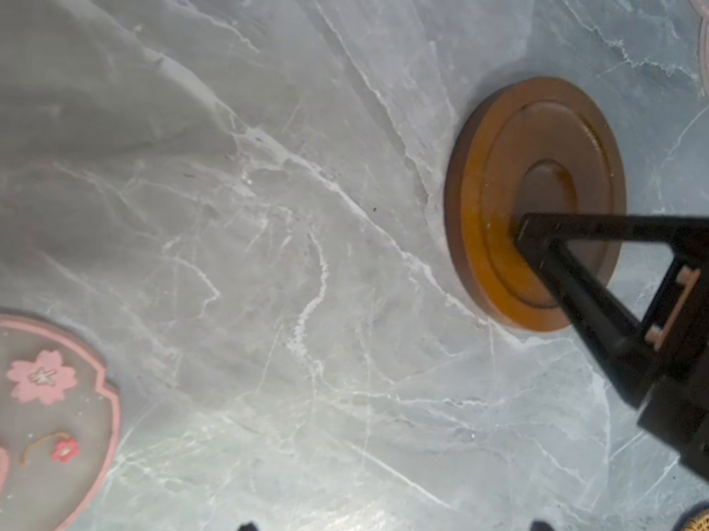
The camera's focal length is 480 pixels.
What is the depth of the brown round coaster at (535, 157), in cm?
22.0
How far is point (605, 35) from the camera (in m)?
0.250
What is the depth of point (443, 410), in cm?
21.1
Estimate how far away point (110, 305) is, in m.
0.145
